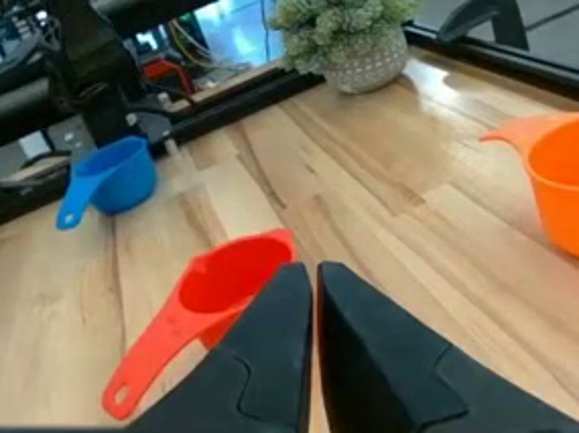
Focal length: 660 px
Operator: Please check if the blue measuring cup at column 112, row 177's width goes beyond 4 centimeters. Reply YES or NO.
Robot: YES.
